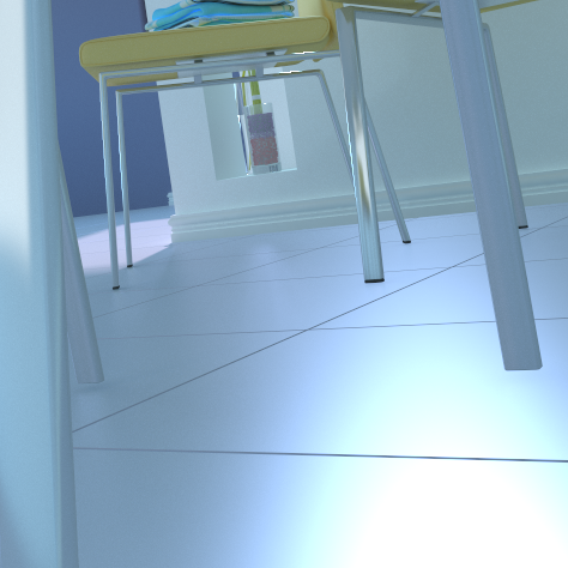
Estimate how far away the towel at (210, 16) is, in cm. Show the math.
Edge pixels: (149, 20), (294, 5)
Actual size ≈ 24.8 cm
Size in the image = √((294 − 149)² + (20 − 5)²) = 146 px
Focal length ≈ 1060 px
Distance = focal length × actual size / size in the image = 1060 × 24.8 / 146 = 180.1 cm
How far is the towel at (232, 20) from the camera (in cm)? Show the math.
Edge pixels: (156, 25), (293, 12)
Actual size ≈ 23.4 cm
Size in the image = √((293 − 156)² + (25 − 12)²) = 138 px
Distance = focal length × actual size / size in the image = 1060 × 23.4 / 138 = 179.7 cm
